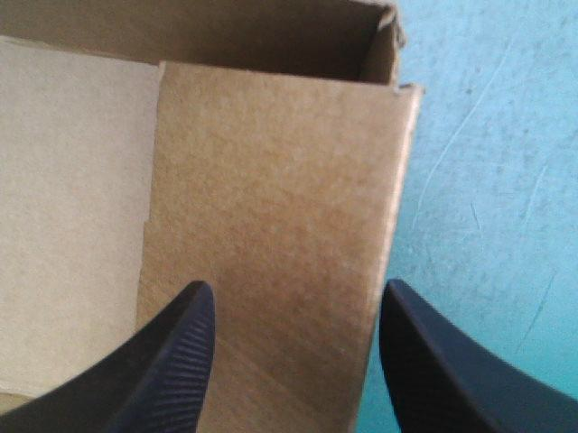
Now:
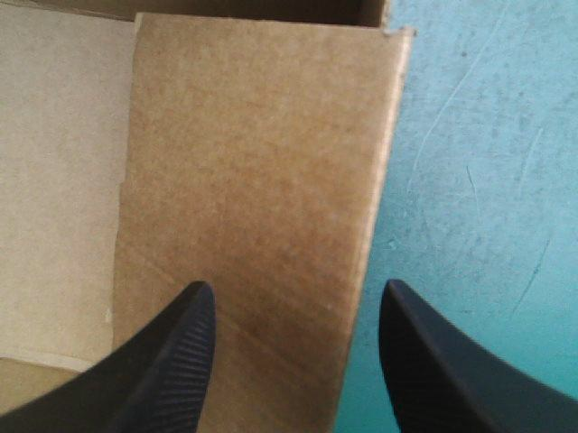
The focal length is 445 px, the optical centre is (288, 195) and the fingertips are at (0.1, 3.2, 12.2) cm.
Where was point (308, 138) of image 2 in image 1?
[322, 188]
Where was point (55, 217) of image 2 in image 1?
[65, 254]
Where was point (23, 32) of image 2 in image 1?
[34, 72]
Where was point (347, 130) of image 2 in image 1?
[359, 182]
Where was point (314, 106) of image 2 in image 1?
[328, 158]
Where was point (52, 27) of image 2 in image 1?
[63, 68]
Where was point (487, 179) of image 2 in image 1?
[492, 217]
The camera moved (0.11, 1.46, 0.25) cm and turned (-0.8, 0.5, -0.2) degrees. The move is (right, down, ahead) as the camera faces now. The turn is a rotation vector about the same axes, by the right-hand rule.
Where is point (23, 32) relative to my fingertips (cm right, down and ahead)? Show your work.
In image 1: (34, 72)
Lens distortion: small
With the camera's turn undone = (34, 72) rotated by (0.8, -0.5, 0.2) degrees = (28, 64)
Disparity in y = 64 - 32 = 32 px
Pixels from centre = 64 - 195 = -131 px
Depth = (focal length × move down - pixels from centre × move ahead) / disparity = (445 × 1.46 - (-131) × 0.25) / 32 = (649.7 - (-32.75)) / 32 = 682.45 / 32 = 21.3 cm
Right of the camera ≈ -12.5 cm
Down from the camera ≈ -7.8 cm
From the fingertips = (right, down, depth) - fingertips = (-12.5, -7.8, 21.3) - (0.1, 3.2, 12.2) = (-12.6, -11.0, 9.1) cm
Would the fingertips close on that exact spot? no
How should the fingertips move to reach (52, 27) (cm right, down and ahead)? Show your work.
In image 1: (63, 68)
Lens distortion: small
With the camera's turn undone = (63, 68) rotated by (0.8, -0.5, 0.2) degrees = (58, 60)
Disparity in y = 60 - 27 = 33 px
Pixels from centre = 60 - 195 = -135 px
Depth = (focal length × move down - pixels from centre × move ahead) / disparity = (445 × 1.46 - (-135) × 0.25) / 33 = (649.7 - (-33.75)) / 33 = 683.45 / 33 = 20.7 cm
Right of the camera ≈ -10.8 cm
Down from the camera ≈ -7.7 cm
From the fingertips = (right, down, depth) - fingertips = (-10.8, -7.7, 20.7) - (0.1, 3.2, 12.2) = (-10.9, -10.9, 8.5) cm
Would the fingertips close on that exact spot? no
